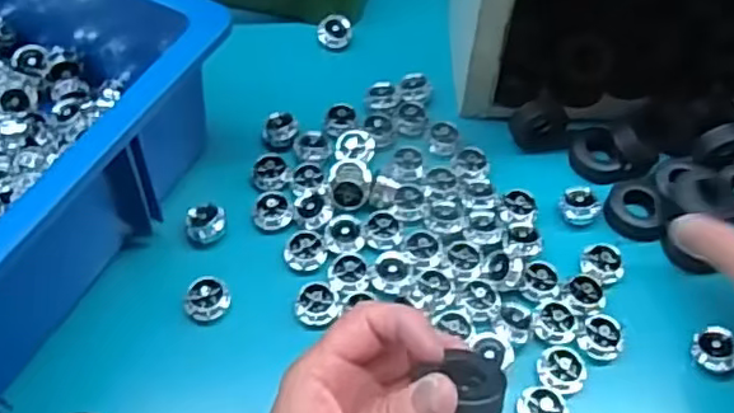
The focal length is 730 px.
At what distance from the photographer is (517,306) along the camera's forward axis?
423mm

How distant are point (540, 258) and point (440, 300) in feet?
0.223

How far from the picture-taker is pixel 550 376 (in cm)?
40.5

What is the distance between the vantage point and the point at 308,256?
0.444 metres

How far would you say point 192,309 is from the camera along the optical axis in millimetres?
421

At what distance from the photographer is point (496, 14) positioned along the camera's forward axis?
1.439ft

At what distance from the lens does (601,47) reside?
493 millimetres

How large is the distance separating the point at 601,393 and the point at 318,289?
0.547 feet

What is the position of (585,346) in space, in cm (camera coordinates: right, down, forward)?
(12.3, 7.7, 41.9)

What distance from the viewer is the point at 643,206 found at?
1.552ft

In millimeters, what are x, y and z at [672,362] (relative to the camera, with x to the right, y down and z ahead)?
(174, 88, 426)

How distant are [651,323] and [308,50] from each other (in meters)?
0.307

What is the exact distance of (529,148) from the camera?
506mm

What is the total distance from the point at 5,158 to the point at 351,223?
0.725 feet

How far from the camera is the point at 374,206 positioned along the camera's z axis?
461 millimetres

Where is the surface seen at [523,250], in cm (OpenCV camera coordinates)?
(9.5, 2.5, 44.5)
